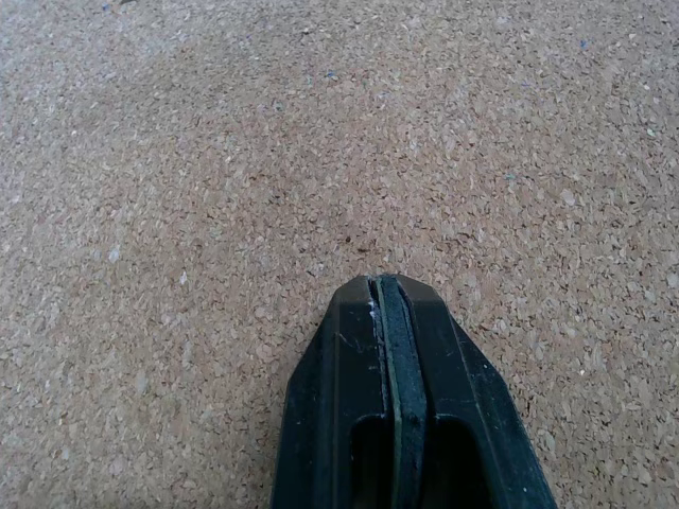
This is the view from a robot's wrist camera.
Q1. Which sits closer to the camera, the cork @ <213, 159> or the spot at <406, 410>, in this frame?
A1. spot at <406, 410>

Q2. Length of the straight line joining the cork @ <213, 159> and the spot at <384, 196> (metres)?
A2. 0.054

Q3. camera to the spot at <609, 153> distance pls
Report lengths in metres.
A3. 0.111

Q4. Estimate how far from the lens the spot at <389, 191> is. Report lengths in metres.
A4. 0.115

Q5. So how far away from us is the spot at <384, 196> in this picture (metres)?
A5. 0.115

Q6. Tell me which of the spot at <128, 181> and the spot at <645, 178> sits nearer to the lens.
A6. spot at <645, 178>

